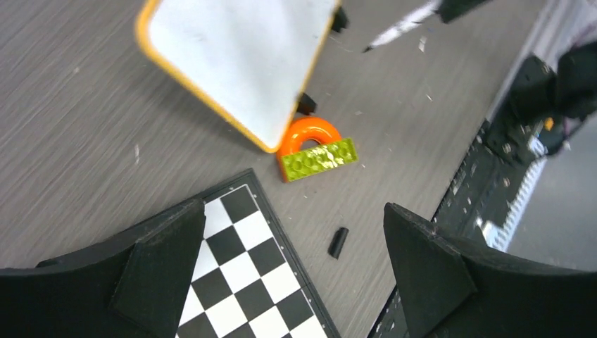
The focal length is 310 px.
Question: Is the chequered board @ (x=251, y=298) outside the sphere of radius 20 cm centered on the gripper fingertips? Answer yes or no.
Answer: Yes.

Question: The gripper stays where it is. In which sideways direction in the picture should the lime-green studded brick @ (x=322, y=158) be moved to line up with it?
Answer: Left.

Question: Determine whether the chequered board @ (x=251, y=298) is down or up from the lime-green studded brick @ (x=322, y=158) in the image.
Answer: Down.

